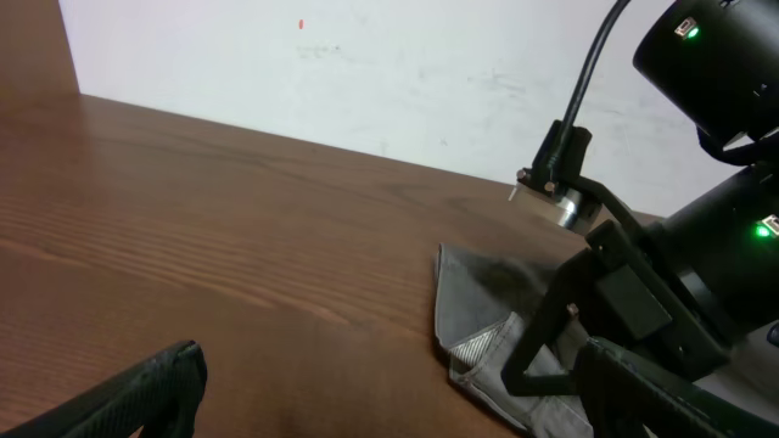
Question: By how much should the gripper move forward to bring its tips level with the grey cloth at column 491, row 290? I need it in centimetres.
Answer: Around 24.6 cm

Question: Gripper needs to go left or right to reach the grey cloth?
Answer: Right

